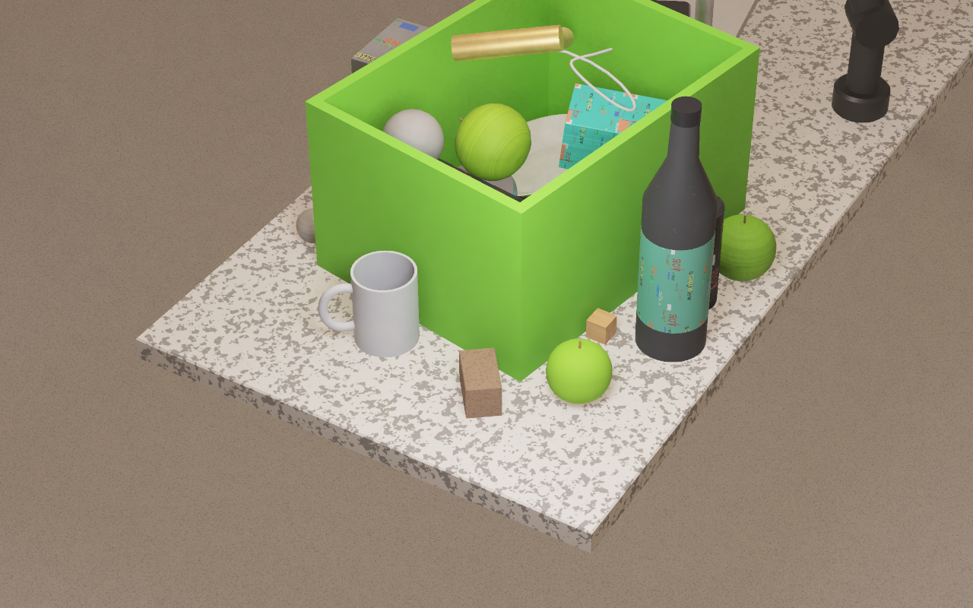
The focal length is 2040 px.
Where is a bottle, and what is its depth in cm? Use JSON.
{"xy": [676, 245], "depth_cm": 205.6}
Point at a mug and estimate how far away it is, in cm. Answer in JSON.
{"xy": [379, 304], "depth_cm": 211.7}
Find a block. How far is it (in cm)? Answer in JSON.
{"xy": [601, 326], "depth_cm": 216.4}
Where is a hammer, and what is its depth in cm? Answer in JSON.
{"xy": [511, 42], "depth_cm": 203.3}
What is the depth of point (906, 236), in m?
3.598
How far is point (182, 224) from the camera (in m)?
3.636
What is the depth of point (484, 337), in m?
2.136
